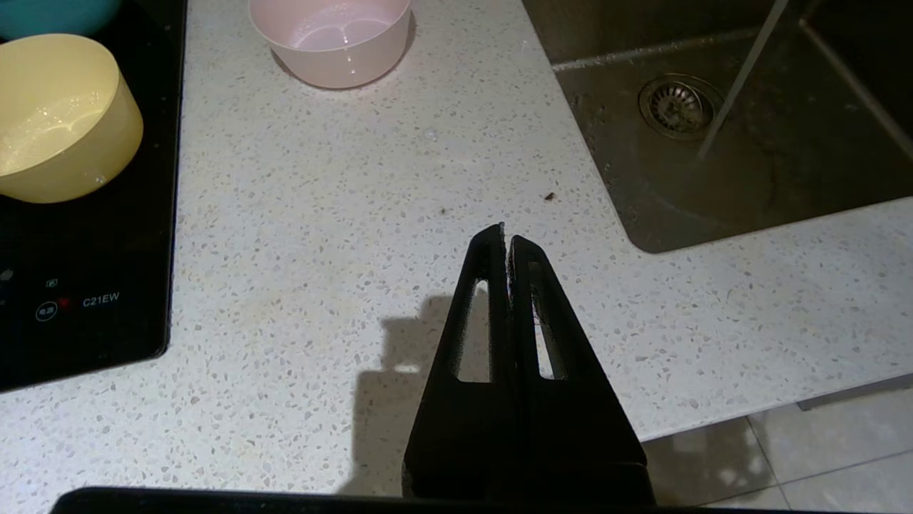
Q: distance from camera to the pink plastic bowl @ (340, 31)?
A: I'd say 40.1 cm.
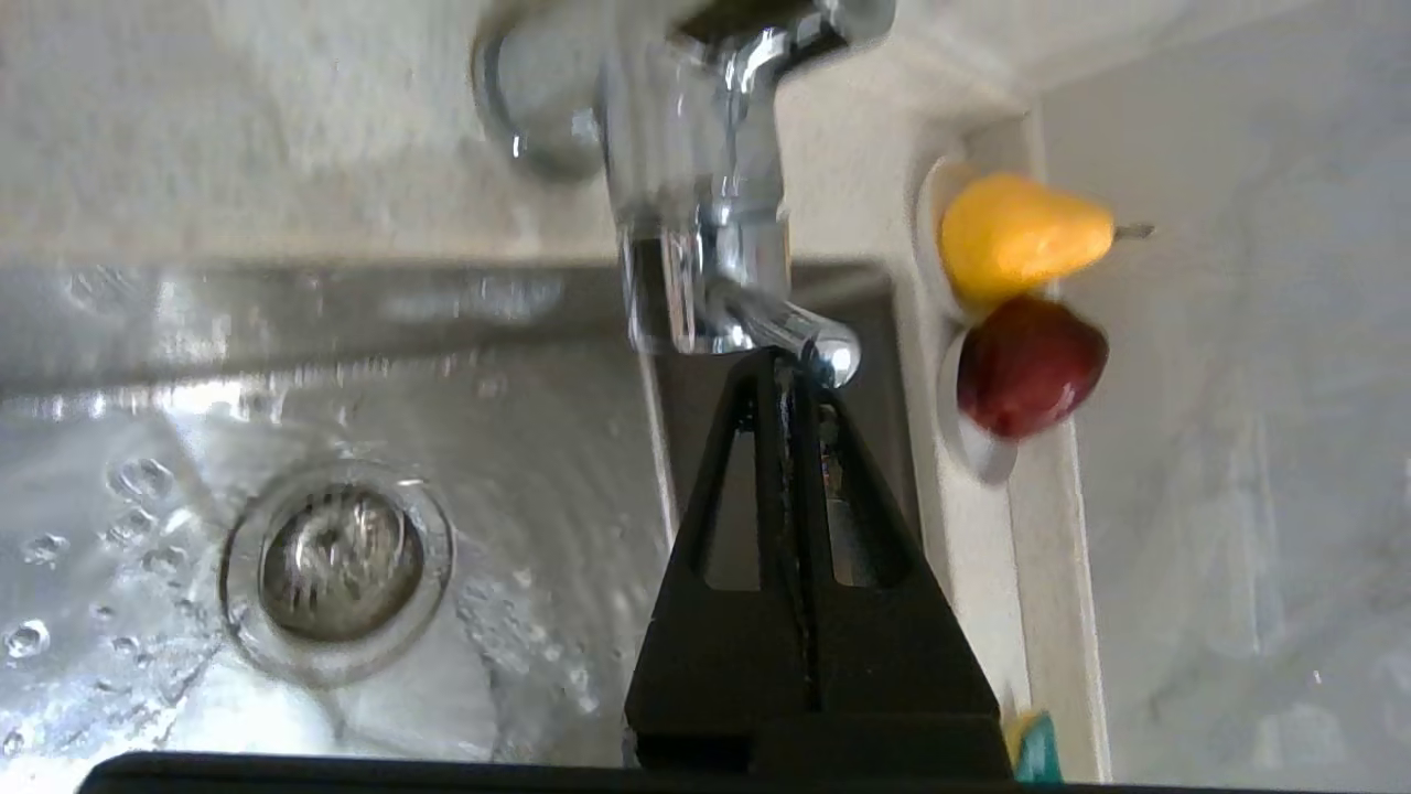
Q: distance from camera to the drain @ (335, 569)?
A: I'd say 39.4 cm.
